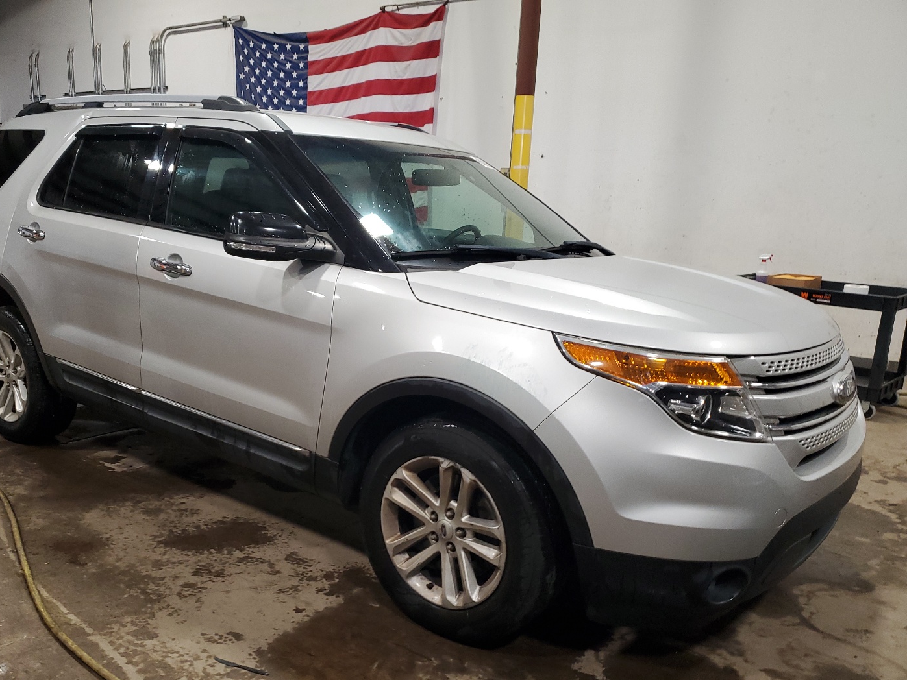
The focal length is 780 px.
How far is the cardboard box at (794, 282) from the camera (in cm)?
572.3
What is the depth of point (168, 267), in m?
3.004
